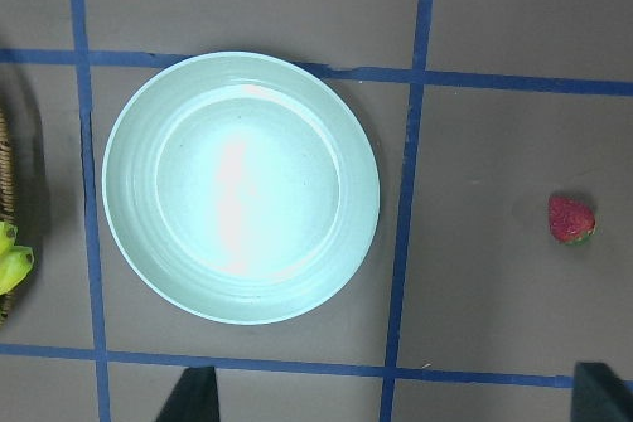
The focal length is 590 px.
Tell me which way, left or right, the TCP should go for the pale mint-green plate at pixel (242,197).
left
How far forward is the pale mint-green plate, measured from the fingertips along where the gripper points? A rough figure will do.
0.28 metres
